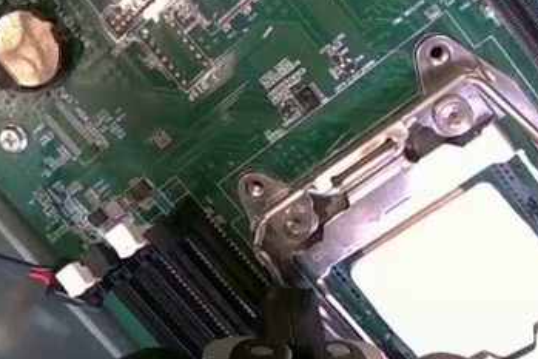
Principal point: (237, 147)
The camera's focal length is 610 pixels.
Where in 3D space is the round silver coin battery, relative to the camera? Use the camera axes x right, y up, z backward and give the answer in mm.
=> (-55, 26, -158)
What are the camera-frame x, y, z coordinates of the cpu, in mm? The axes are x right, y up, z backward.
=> (55, -30, -148)
